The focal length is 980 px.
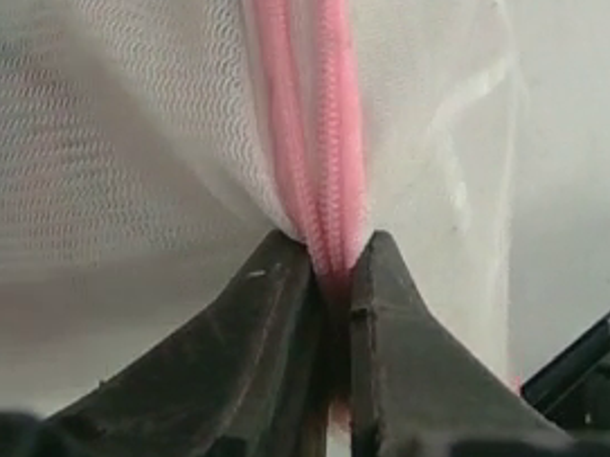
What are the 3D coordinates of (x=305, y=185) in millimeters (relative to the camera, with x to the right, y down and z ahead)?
(0, -6, 132)

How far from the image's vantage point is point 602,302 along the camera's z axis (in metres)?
0.568

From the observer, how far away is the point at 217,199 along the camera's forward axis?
0.144 metres

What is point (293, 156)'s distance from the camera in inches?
5.21

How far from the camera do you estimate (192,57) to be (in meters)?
0.141

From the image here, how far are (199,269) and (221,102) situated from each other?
0.097 ft

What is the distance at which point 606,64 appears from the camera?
1.836 ft

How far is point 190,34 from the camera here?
141 mm

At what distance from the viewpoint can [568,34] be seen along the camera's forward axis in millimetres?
520

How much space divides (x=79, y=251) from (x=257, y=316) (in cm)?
6.5

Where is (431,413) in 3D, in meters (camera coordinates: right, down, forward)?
(0.010, 0.015, 0.080)

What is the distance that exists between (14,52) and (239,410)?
0.095 m

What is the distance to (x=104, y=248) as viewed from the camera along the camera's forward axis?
16.0 centimetres

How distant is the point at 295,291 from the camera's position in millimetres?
115

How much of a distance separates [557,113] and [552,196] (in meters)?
0.045

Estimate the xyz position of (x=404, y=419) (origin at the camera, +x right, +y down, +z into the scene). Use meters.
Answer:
(0.008, 0.015, 0.078)
